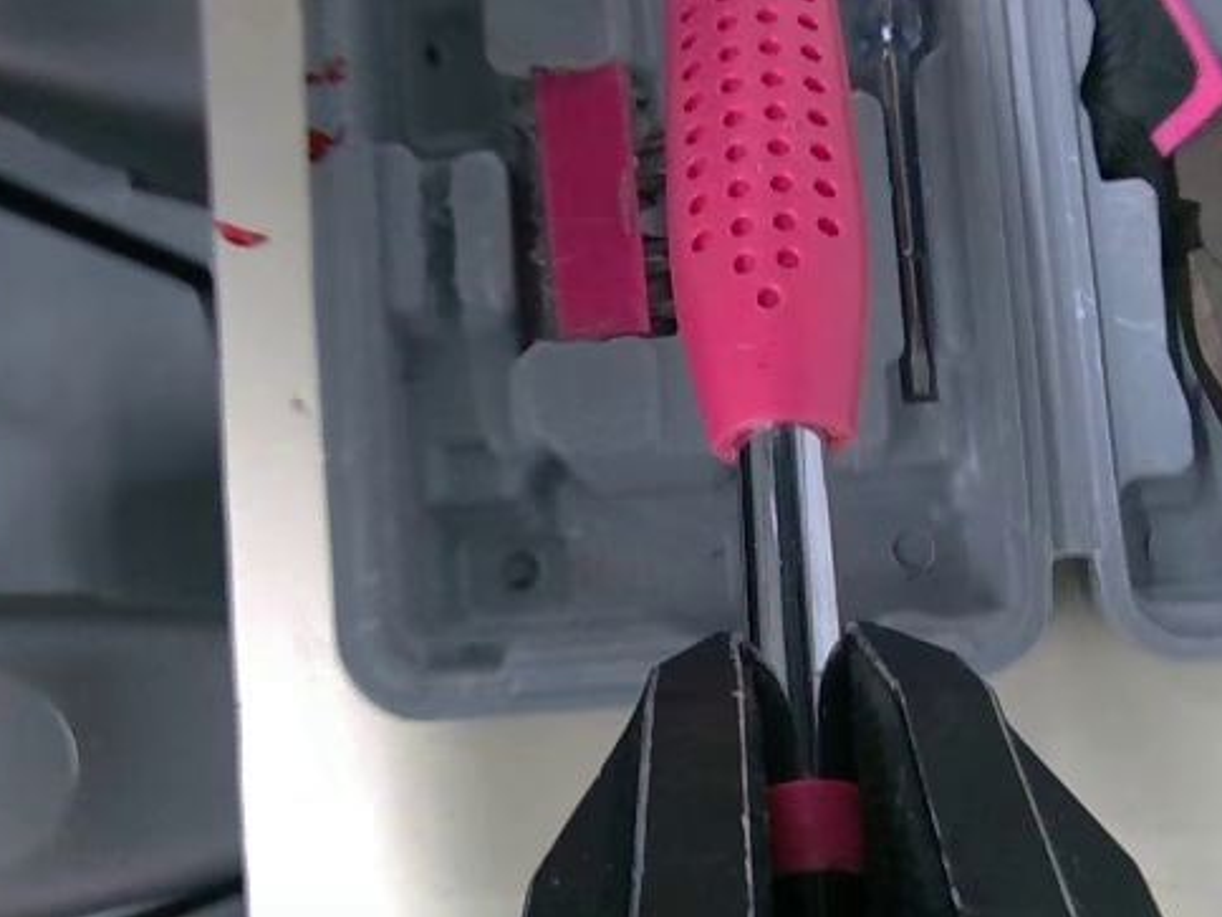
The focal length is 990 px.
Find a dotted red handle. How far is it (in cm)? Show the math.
Location: (766, 208)
Edge pixels: (673, 229), (864, 217)
Span in the image = √((864 - 673)² + (229 - 217)²) = 191 px
True span ≈ 2.2 cm
Distance = focal length · true span / span in the image = 990 · 2.2 / 191 = 11.4 cm
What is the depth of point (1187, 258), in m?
0.166
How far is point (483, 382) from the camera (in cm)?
17.7
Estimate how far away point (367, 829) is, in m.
0.187
